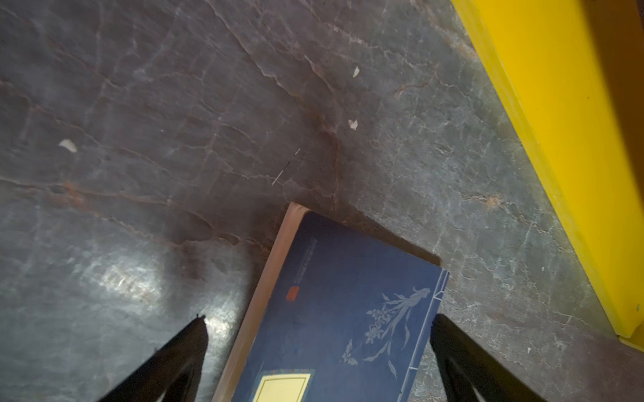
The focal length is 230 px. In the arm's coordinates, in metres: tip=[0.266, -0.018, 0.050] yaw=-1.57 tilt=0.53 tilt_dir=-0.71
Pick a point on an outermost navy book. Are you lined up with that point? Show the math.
Outermost navy book: at (343, 309)
Where the gripper would land: (299, 299)
Error right in the image ≈ 0.027 m
Error up in the image ≈ -0.012 m
Image right, in the arm's axes = (cos(yaw), sin(yaw)) = (cos(-1.57), sin(-1.57)) = (0.001, -1.000)
Image up, in the arm's axes = (-sin(yaw), cos(yaw)) = (1.000, 0.001)
Move = error right · image right + error up · image up = 0.027 · (0.001, -1.000) + (-0.012) · (1.000, 0.001) = (-0.012, -0.027) m
Target = tip + move = (0.266, -0.018) + (-0.012, -0.027) = (0.254, -0.045) m
Length of the move = √((-0.012)² + (-0.027)²) = 0.030 m
Lined up (within 0.02 m)? 0.030 ≥ 0.02, so no
